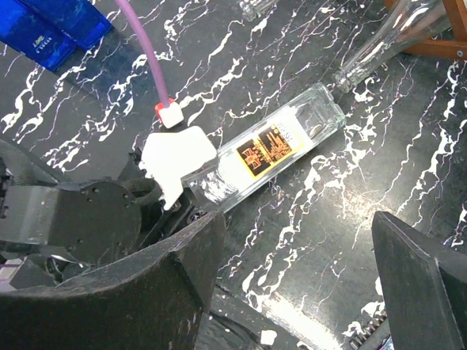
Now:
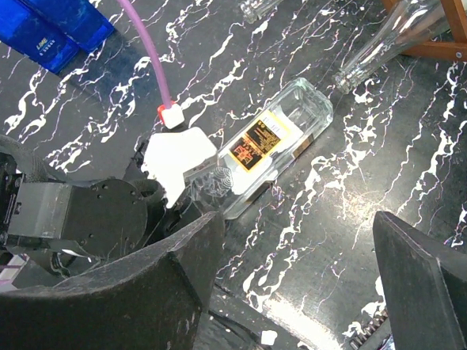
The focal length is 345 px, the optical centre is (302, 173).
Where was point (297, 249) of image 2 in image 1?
[296, 248]
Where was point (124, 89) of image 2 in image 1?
[122, 87]
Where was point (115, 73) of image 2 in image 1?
[113, 71]
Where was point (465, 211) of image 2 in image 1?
[466, 211]
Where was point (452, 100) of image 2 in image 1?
[452, 98]
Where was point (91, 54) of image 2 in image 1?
[88, 51]
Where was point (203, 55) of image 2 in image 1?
[201, 53]
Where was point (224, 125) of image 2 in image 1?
[223, 124]
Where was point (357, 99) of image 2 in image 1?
[357, 98]
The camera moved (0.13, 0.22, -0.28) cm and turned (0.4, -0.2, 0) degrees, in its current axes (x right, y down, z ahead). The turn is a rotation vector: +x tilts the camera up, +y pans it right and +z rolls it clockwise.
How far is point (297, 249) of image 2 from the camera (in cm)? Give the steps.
Match in image 1: (296, 248)
Lens distortion: small
With the camera's turn undone = (296, 248) rotated by (-0.4, 0.2, 0) degrees = (297, 251)
Parallax in y = 251 − 249 = 2 px, too small to triangulate
Depth by eye ≈ 44.7 cm
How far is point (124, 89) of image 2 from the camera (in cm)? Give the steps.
Match in image 1: (122, 87)
Lens distortion: small
With the camera's turn undone = (122, 87) rotated by (-0.4, 0.2, 0) degrees = (124, 90)
Parallax in y = 90 − 89 = 1 px, too small to triangulate
Depth by eye ≈ 52.6 cm
